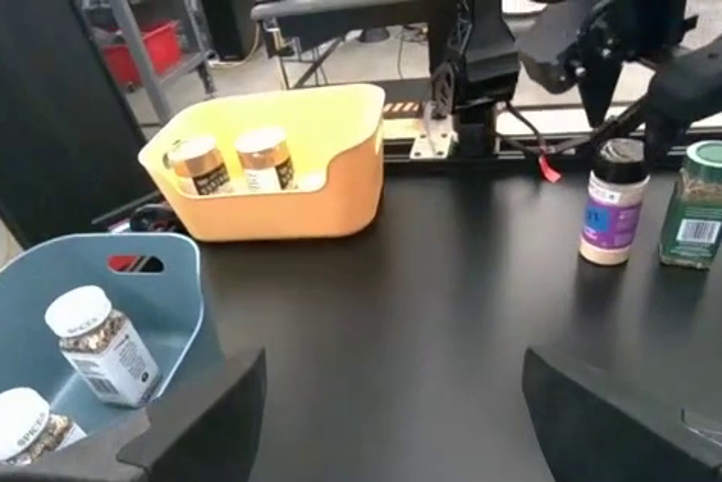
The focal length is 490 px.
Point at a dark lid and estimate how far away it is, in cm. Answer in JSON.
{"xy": [619, 159], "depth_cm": 41.6}
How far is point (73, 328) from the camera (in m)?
0.368
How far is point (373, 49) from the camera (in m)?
2.918
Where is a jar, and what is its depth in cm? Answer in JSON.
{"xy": [101, 345], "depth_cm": 38.3}
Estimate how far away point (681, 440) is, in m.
0.064
